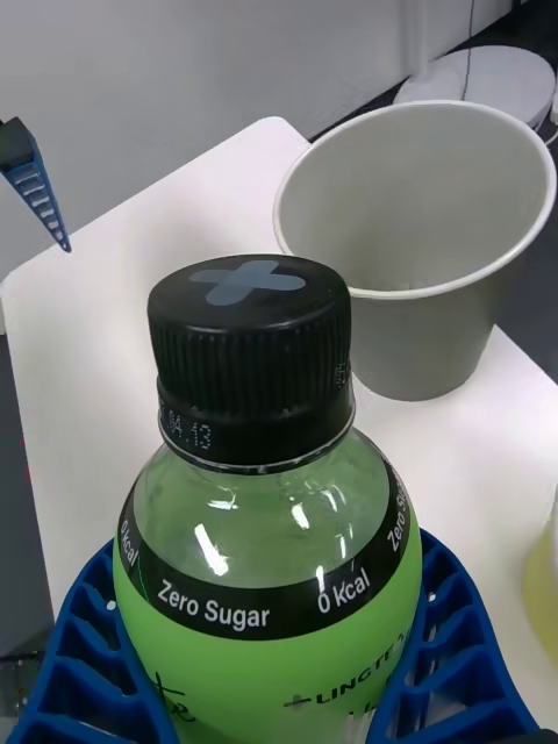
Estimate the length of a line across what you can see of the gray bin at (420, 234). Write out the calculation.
Real span ~ 19.7 cm
Edges: (285, 178), (502, 283)
Span in the image = sqrt((502 - 285)**2 + (283 - 178)**2) = 241 px
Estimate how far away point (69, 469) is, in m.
0.594
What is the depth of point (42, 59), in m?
1.295
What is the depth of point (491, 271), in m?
0.295
